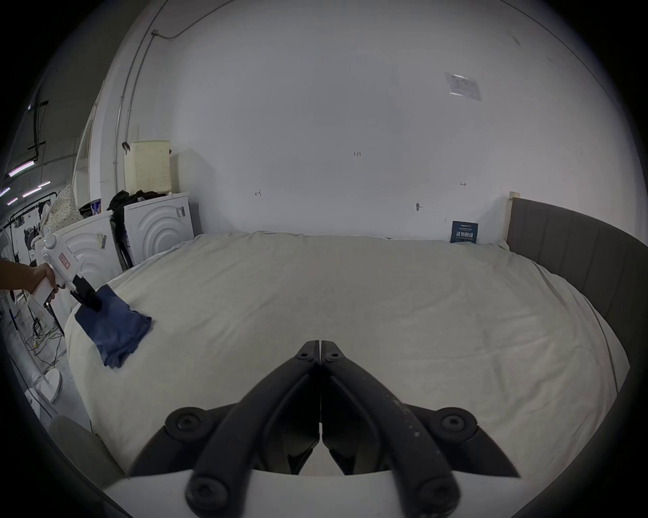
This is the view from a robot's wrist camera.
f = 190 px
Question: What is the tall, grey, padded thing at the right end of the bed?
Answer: A headboard

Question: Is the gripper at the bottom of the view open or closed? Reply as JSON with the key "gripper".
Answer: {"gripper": "closed"}

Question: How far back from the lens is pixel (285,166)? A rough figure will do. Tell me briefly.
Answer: Pixel (285,166) has a depth from the camera of 1065 mm.

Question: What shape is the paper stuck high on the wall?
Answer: The paper on the wall is rectangular.

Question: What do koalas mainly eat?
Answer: Koalas mainly eat eucalyptus leaves.

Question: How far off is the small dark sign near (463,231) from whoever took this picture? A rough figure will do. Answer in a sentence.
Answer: The distance between the lens and the small dark sign near (463,231) is 923 mm.

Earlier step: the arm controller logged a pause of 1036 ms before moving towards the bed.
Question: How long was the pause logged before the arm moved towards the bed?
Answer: The logged pause was 1036 ms.

